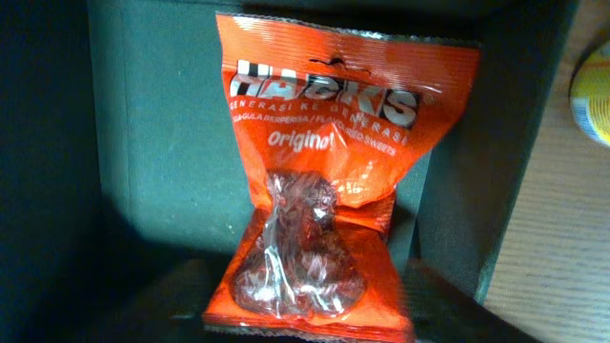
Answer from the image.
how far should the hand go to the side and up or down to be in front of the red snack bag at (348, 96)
right: 0.8 in and up: 1.7 in
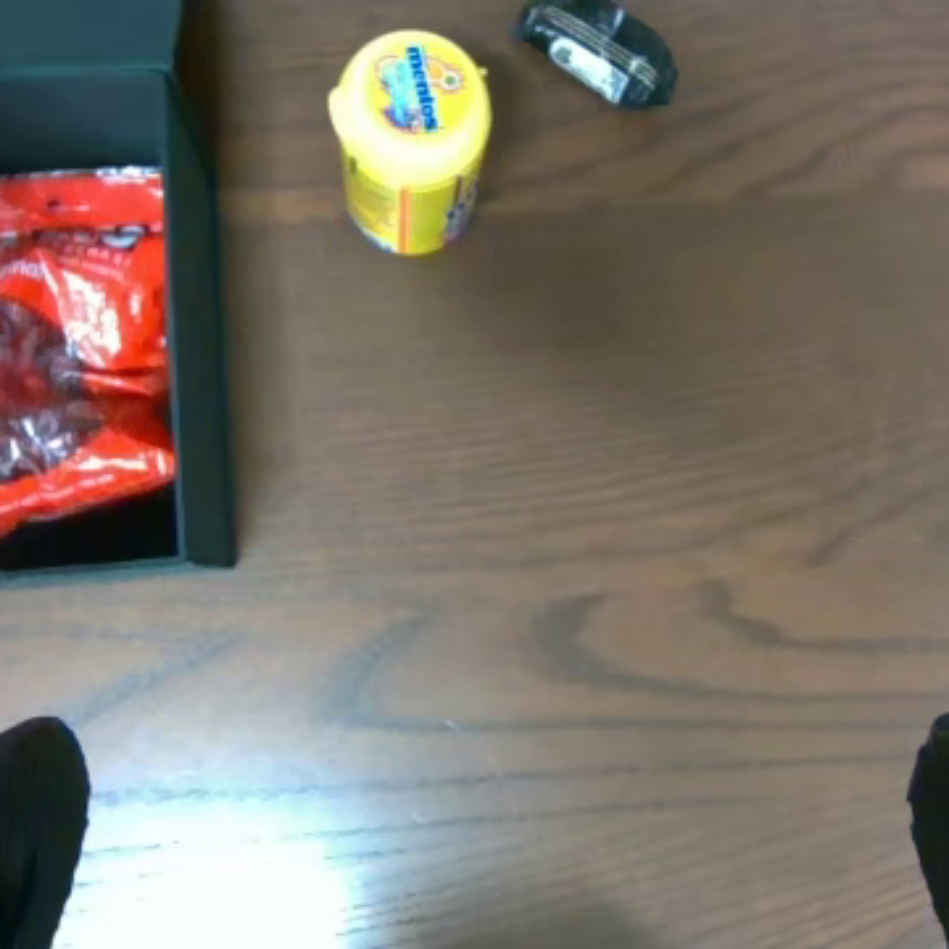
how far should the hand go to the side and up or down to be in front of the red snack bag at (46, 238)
left: 7.0 in and up: 0.6 in
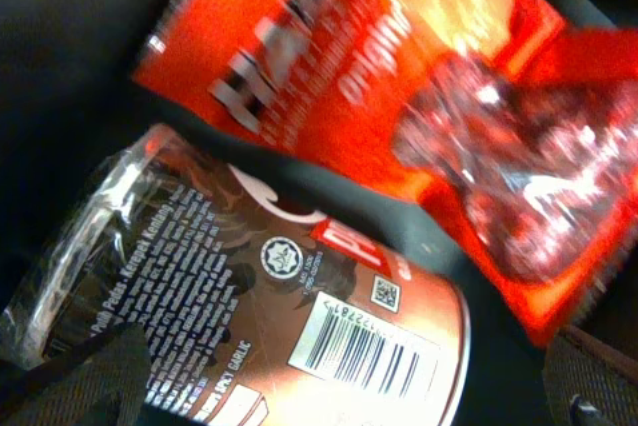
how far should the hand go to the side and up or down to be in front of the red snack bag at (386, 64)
right: 0.5 in and up: 2.1 in
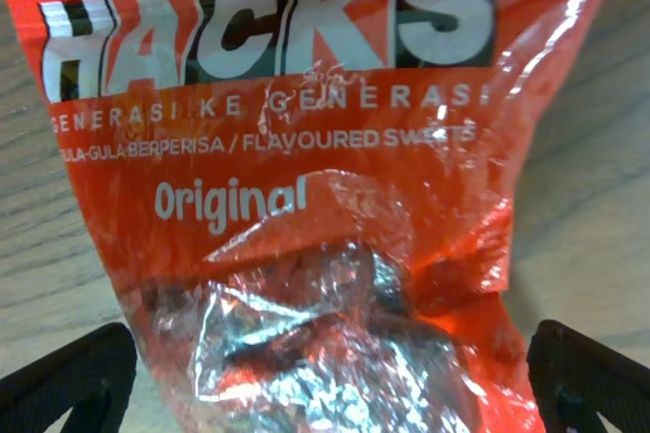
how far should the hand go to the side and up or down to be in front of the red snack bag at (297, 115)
left: 0.2 in and up: 2.2 in
